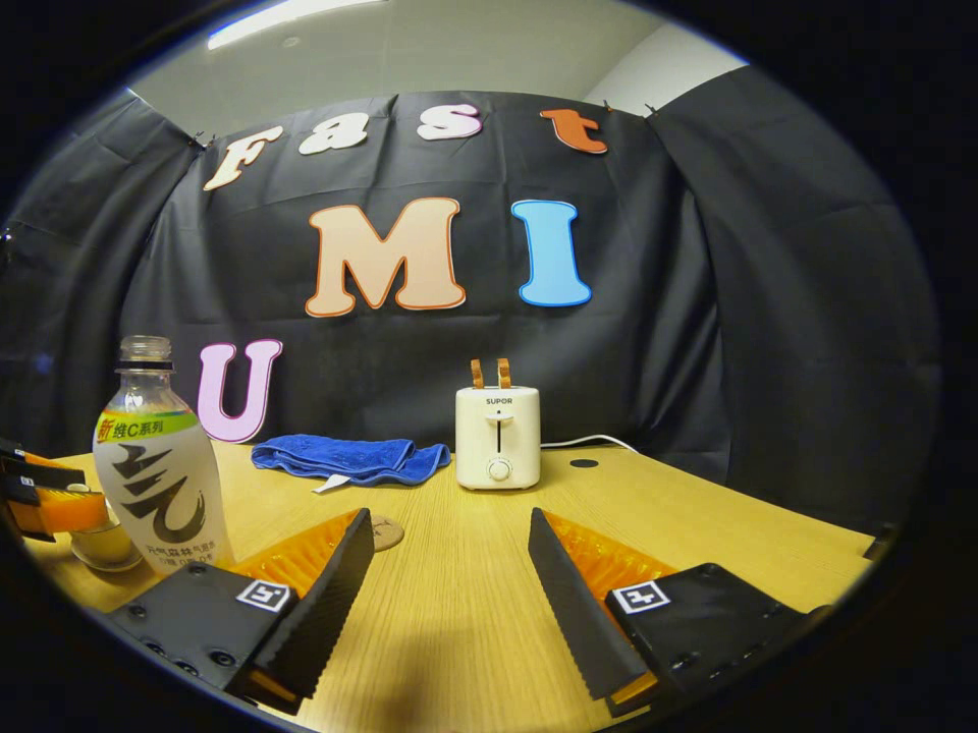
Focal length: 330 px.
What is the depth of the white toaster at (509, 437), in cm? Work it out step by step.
Real size ≈ 12.3 cm
Edges: (455, 437), (539, 437)
Apparent size = 539 − 455 = 84 px
Distance = focal length × real size ÷ apparent size = 330 × 12.3 ÷ 84 = 48.3 cm
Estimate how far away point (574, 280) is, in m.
0.77
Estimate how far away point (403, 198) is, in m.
0.73
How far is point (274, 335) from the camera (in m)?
0.76
